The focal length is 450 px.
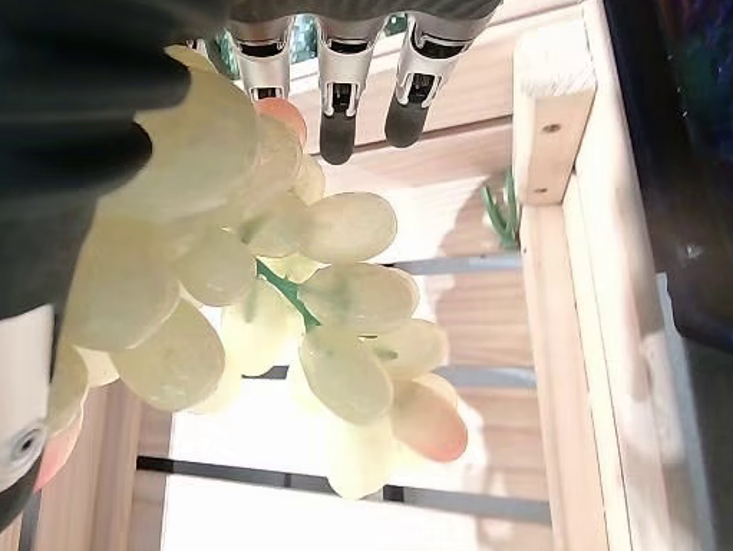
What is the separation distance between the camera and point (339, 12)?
0.084 meters

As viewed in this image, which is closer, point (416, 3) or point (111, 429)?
point (416, 3)

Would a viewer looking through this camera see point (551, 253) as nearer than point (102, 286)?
No

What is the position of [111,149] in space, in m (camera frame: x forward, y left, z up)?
(0.053, 0.032, 0.016)

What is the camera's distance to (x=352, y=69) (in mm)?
134

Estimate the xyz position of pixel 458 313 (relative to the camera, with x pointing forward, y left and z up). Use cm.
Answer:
(31.7, -6.1, -2.6)

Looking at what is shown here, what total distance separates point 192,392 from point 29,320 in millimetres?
46

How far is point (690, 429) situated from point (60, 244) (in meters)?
0.184

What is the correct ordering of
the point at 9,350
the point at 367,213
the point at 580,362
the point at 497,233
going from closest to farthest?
1. the point at 9,350
2. the point at 367,213
3. the point at 580,362
4. the point at 497,233

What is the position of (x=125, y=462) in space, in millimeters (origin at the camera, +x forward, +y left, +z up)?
(348, 196, -153)

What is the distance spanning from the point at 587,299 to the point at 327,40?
0.181 m

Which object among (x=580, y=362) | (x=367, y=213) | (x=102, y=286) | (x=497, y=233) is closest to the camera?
(x=102, y=286)

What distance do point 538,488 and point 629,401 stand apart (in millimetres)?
119

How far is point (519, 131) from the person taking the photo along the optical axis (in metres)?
0.229

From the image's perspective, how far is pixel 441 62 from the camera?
126 millimetres

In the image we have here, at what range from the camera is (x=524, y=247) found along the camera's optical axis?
0.970 feet

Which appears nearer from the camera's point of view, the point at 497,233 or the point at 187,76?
the point at 187,76

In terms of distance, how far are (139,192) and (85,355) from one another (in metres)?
0.039

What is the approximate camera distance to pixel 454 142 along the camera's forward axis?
263 mm

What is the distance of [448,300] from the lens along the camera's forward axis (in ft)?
1.052

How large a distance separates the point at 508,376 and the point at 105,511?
315 mm

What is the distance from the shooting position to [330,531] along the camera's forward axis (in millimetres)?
304

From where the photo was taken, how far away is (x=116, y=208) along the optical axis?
0.079 meters
